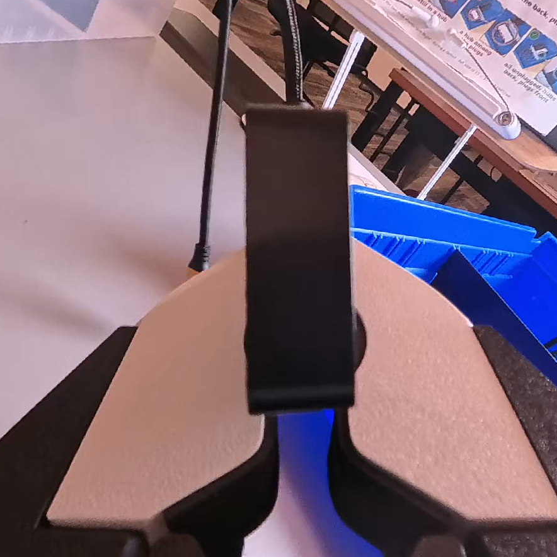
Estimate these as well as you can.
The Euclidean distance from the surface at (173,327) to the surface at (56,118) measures 32.3 cm.
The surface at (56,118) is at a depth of 36.3 cm.
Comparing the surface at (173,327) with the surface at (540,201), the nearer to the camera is the surface at (173,327).
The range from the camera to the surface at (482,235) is 37.8 cm.
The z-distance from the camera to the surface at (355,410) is 7.8 cm.
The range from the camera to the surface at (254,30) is 410.9 cm.
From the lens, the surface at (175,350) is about 9.1 cm away.
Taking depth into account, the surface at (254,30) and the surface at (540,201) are 331.5 cm apart.
